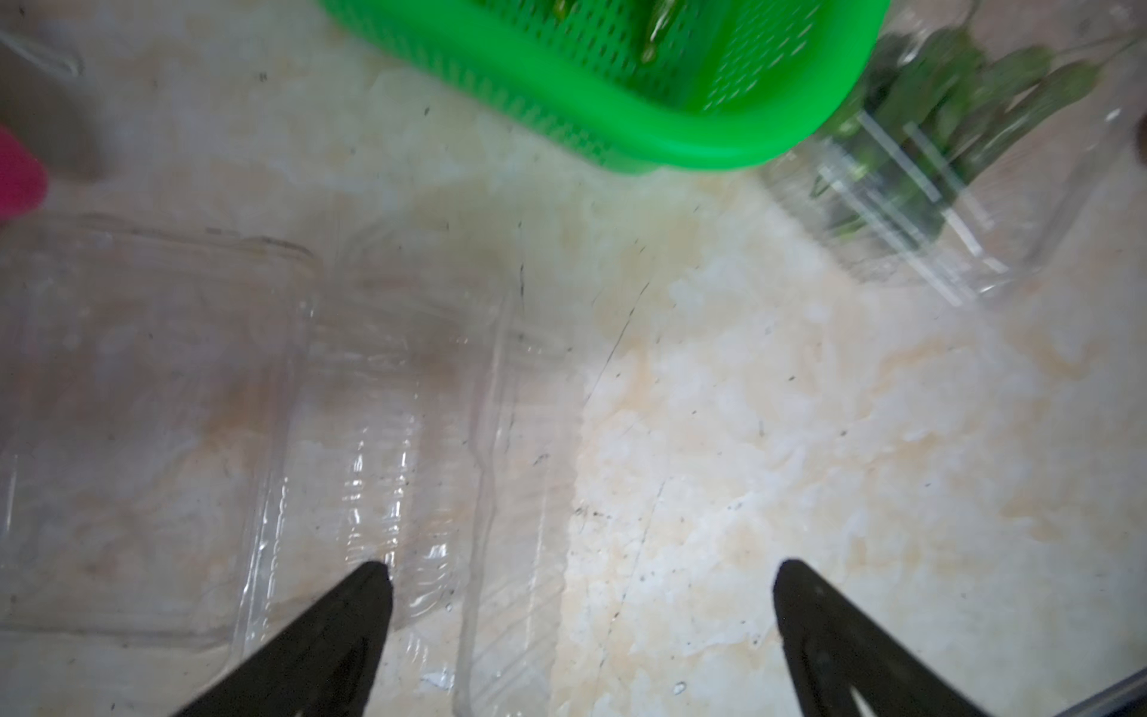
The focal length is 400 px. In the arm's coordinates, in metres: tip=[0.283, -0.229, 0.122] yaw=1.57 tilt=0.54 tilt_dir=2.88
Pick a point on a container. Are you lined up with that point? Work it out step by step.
Container: at (1013, 215)
Where the gripper would land: (542, 469)
Gap right in the image ≈ 0.298 m
Gap up in the image ≈ 0.139 m
Image right, in the arm's axes = (cos(yaw), sin(yaw)) = (cos(1.57), sin(1.57)) = (0.001, 1.000)
Image up, in the arm's axes = (-sin(yaw), cos(yaw)) = (-1.000, 0.001)
Move = gap right × image right + gap up × image up = 0.298 × (0.001, 1.000) + 0.139 × (-1.000, 0.001) = (-0.139, 0.298) m
Target = tip + move = (0.283, -0.229) + (-0.139, 0.298) = (0.144, 0.069) m
Length of the move = √((-0.139)² + 0.298²) = 0.329 m
Lined up (within 0.02 m)? 0.329 ≥ 0.02, so no
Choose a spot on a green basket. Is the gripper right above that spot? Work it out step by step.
Green basket: at (480, 40)
Where the gripper would land: (542, 469)
Gap right in the image ≈ -0.024 m
Gap up in the image ≈ 0.136 m
Image right, in the arm's axes = (cos(yaw), sin(yaw)) = (cos(1.57), sin(1.57)) = (0.001, 1.000)
Image up, in the arm's axes = (-sin(yaw), cos(yaw)) = (-1.000, 0.001)
Move = gap right × image right + gap up × image up = -0.024 × (0.001, 1.000) + 0.136 × (-1.000, 0.001) = (-0.136, -0.024) m
Target = tip + move = (0.283, -0.229) + (-0.136, -0.024) = (0.147, -0.253) m
Length of the move = √((-0.136)² + (-0.024)²) = 0.138 m
Lined up (within 0.02 m)? 0.138 ≥ 0.02, so no
